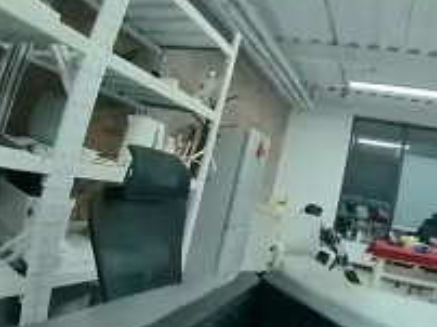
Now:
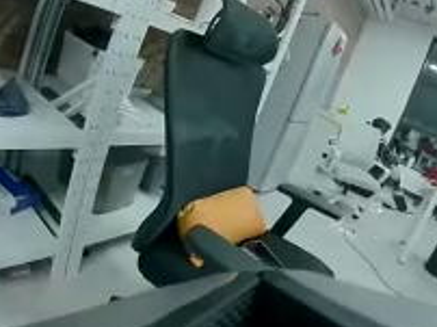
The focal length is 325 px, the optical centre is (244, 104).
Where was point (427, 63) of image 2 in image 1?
[354, 139]
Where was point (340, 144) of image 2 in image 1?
[282, 237]
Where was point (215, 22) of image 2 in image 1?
[129, 173]
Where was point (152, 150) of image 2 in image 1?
[92, 285]
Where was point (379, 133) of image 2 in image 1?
[317, 218]
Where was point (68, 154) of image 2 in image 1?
[15, 300]
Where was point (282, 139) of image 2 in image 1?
[223, 244]
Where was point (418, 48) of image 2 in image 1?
[342, 128]
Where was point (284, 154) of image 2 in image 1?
[229, 257]
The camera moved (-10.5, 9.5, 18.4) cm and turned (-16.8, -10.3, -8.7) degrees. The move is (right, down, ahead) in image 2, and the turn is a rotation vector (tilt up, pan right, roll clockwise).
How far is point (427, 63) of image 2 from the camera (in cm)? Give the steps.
Same point in image 1: (354, 139)
Lens distortion: too large to triangulate
Estimated depth ~ 431.7 cm
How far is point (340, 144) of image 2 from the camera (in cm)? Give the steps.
Same point in image 1: (282, 237)
Lens distortion: too large to triangulate
Estimated depth ~ 286.2 cm
